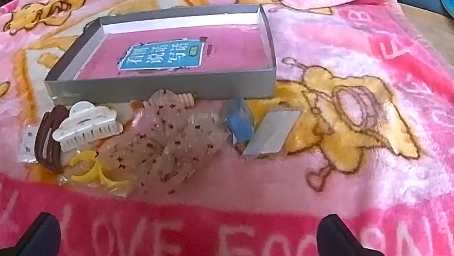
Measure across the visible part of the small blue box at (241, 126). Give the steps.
Actual span: about 4.5 cm
Edges: (229, 101), (248, 141)
Apparent span = sqrt((248 - 229)^2 + (141 - 101)^2) = 44 px
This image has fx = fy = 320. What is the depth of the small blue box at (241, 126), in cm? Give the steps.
Depth = focal length * actual span / apparent span = 320 * 4.5 / 44 = 32.7 cm
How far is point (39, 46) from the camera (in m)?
0.58
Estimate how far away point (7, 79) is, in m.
0.50
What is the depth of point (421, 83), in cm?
35.6
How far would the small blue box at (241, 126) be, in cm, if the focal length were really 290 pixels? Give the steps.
Depth = focal length * actual span / apparent span = 290 * 4.5 / 44 = 29.7 cm
